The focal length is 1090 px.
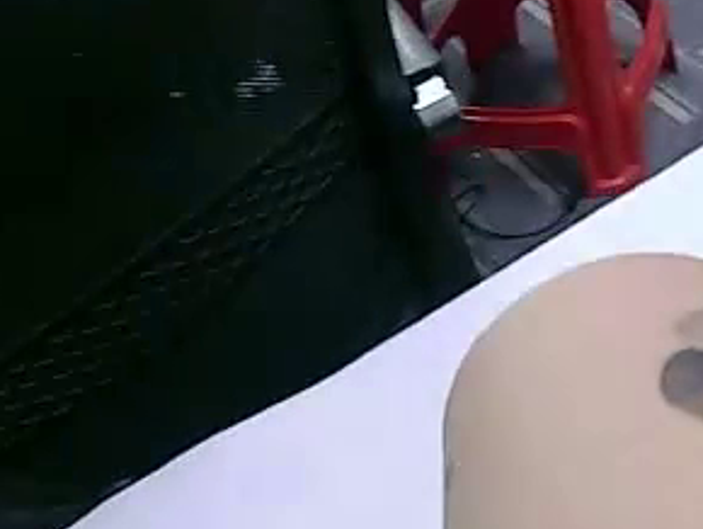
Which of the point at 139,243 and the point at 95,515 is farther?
the point at 139,243

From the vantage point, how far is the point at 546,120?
4.600ft

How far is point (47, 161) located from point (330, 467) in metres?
0.26

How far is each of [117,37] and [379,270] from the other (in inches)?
12.84

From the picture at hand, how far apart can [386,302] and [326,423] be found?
0.40 meters

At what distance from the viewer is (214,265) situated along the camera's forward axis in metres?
0.74

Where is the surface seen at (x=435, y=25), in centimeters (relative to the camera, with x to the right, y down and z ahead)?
(12.1, -33.8, 160.9)

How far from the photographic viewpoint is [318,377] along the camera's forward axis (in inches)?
33.74

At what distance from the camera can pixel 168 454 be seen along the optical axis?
816mm

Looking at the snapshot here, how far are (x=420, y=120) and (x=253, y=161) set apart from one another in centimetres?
12.9

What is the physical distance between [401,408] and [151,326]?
31.6cm

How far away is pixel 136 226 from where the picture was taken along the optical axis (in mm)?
689

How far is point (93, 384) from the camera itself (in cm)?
74.4

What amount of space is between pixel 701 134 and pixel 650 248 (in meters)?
1.05

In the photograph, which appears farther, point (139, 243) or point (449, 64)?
point (449, 64)

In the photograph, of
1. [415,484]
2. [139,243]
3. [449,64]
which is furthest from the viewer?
[449,64]

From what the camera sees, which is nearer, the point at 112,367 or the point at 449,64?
the point at 112,367

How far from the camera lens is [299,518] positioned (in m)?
0.44

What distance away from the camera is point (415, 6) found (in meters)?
1.41

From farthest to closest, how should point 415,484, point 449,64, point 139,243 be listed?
point 449,64, point 139,243, point 415,484

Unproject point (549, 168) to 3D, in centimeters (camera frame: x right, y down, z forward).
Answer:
(26.6, -13.0, 148.0)

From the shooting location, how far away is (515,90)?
1.56 meters

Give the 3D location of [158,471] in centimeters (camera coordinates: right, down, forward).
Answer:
(-8.3, 8.9, 48.0)
